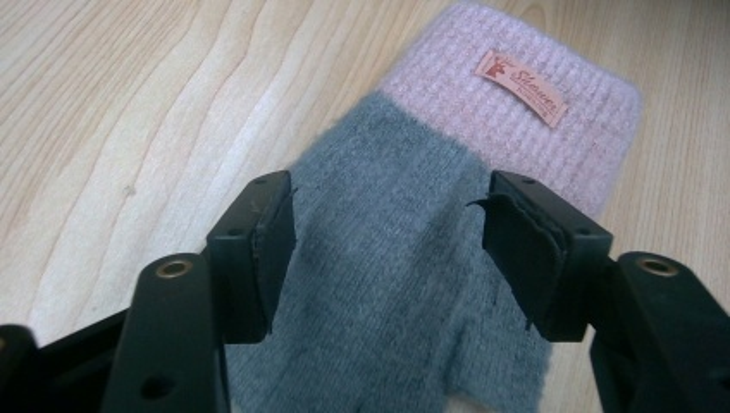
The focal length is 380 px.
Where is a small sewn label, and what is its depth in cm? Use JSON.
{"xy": [500, 67], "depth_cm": 11.9}
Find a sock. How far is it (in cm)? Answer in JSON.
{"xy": [402, 332], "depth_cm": 10.8}
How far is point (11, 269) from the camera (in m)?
0.121
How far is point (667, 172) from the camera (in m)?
0.162
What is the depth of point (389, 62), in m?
0.165
